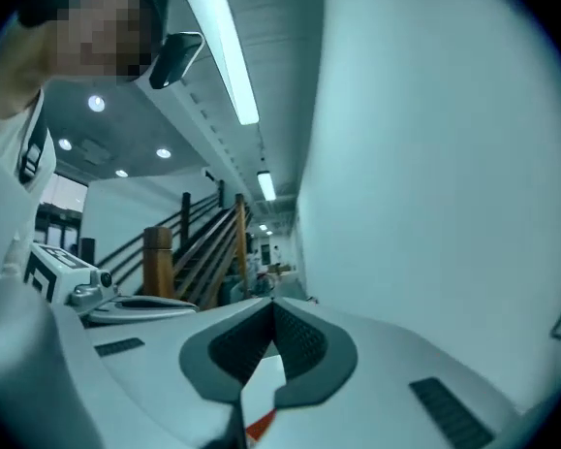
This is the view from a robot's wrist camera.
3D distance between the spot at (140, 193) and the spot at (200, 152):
160 cm
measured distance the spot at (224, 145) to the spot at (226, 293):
214 cm
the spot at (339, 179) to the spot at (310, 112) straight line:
82 cm
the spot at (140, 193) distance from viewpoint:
200 cm
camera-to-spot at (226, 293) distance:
198 cm
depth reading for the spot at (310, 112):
117 cm
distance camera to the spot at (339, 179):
86 cm
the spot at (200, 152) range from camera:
161 cm
